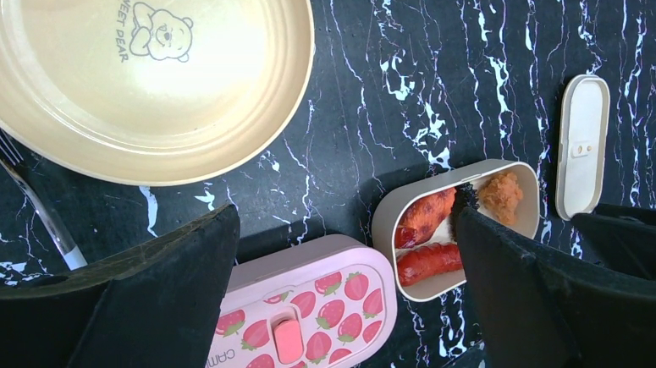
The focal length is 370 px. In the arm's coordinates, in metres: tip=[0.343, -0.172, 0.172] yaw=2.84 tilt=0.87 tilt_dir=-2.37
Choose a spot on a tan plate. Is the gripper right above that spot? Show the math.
Tan plate: pixel (157, 50)
Spot straight below the gripper: (251, 166)
Gap right in the picture ≈ -0.060 m
Gap up in the picture ≈ 0.082 m
Picture right, in the arm's axes = (cos(yaw), sin(yaw)) = (cos(2.84), sin(2.84)) = (-0.955, 0.297)
Picture up, in the arm's axes = (-sin(yaw), cos(yaw)) = (-0.297, -0.955)
Move = gap right · picture right + gap up · picture up = -0.060 · (-0.955, 0.297) + 0.082 · (-0.297, -0.955) = (0.033, -0.096) m
Goal = tip + move = (0.343, -0.172) + (0.033, -0.096) = (0.376, -0.268) m
Length of the move = √(0.033² + (-0.096)²) = 0.102 m
Lined up (within 0.02 m)? 0.102 ≥ 0.02, so no
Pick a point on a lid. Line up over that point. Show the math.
Lid: pixel (587, 96)
Spot straight below the gripper: (251, 166)
Gap right in the picture ≈ 0.422 m
Gap up in the picture ≈ 0.063 m
Picture right, in the arm's axes = (cos(yaw), sin(yaw)) = (cos(2.84), sin(2.84)) = (-0.955, 0.297)
Picture up, in the arm's axes = (-sin(yaw), cos(yaw)) = (-0.297, -0.955)
Move = gap right · picture right + gap up · picture up = 0.422 · (-0.955, 0.297) + 0.063 · (-0.297, -0.955) = (-0.422, 0.065) m
Goal = tip + move = (0.343, -0.172) + (-0.422, 0.065) = (-0.079, -0.107) m
Length of the move = √((-0.422)² + 0.065²) = 0.427 m
Lined up before moving (within 0.02 m)? 0.427 ≥ 0.02, so no
